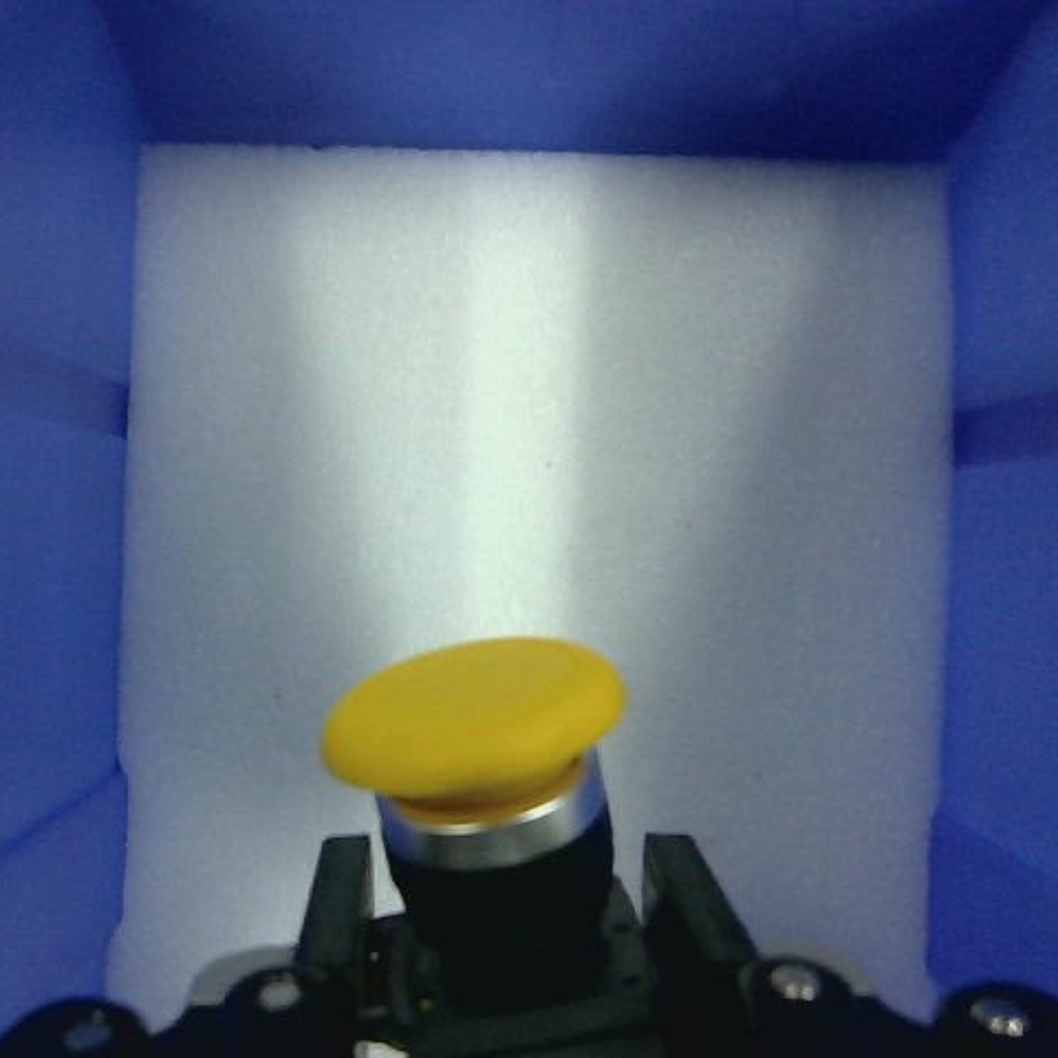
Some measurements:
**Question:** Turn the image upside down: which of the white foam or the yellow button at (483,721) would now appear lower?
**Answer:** The white foam

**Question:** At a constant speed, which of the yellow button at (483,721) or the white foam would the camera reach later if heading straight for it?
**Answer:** The white foam

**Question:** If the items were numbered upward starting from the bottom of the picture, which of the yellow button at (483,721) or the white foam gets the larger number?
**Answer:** The white foam

